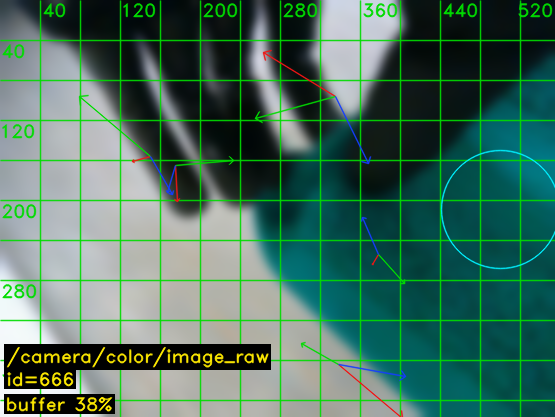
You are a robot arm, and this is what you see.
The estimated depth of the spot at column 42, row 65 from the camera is 38.5 in.
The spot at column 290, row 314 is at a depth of 20.7 in.
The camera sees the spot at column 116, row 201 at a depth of 27.8 in.
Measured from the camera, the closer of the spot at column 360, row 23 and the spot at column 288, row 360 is the spot at column 288, row 360.
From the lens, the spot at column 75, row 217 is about 28.3 in away.
